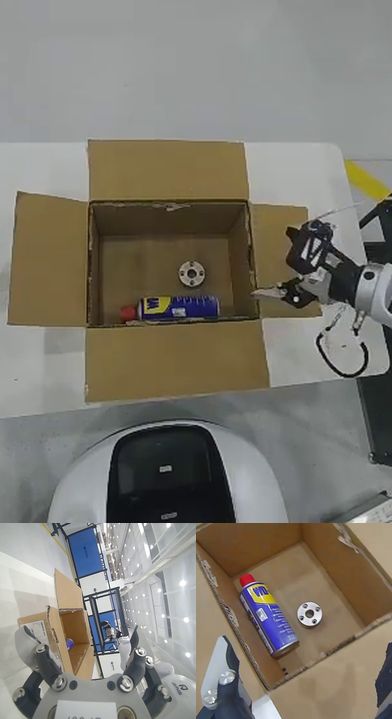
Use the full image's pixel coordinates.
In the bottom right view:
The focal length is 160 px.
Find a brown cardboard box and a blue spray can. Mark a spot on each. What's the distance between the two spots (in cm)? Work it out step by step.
Brown cardboard box: at (337, 559), depth ≈ 33.3 cm
Blue spray can: at (269, 616), depth ≈ 31.8 cm
Difference in the image plane ≈ 18.4 cm
Depth difference = 33.3 - 31.8 = 1.5 cm
Straight-line distance = √(difference in the image plane² + depth difference²) = √(18.4² + 1.5²) = 18.5 cm
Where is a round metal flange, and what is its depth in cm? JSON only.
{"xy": [310, 614], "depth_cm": 38.9}
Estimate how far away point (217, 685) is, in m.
0.083
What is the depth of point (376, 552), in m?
0.243
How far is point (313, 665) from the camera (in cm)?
21.7
